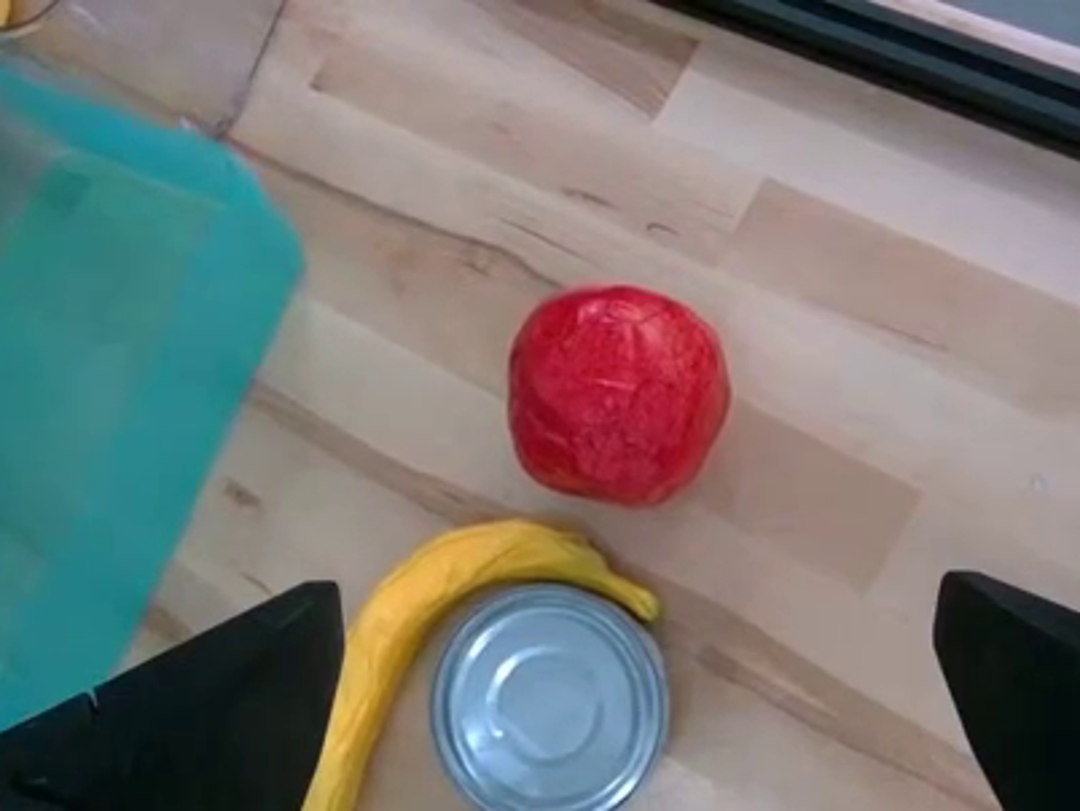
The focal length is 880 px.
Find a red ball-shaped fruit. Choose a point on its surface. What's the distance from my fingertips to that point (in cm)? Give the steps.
Where the fingertips would meet: pixel (660, 633), depth ≈ 10.9 cm
Red ball-shaped fruit: pixel (621, 390), depth ≈ 27.6 cm
Forward = object depth - fingertip depth = 27.6 - 10.9 = 16.7 cm
Right of the fingertips ≈ 0.4 cm
Down from the fingertips ≈ -4.8 cm
Distance = √(forward² + right² + down²) = √(16.7² + 0.4² + (-4.8)²) = 17.4 cm
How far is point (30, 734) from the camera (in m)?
0.067
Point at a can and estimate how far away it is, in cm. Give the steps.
Position in the image: (549, 680)
Opposite edges: (431, 708), (667, 708)
Apparent size = 667 - 431 = 236 px
Actual size ≈ 8.5 cm
Depth = focal length × actual size / apparent size = 880 × 8.5 / 236 = 31.7 cm
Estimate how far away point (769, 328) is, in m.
0.344
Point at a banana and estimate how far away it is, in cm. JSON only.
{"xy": [495, 551], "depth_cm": 32.3}
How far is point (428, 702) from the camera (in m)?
0.348
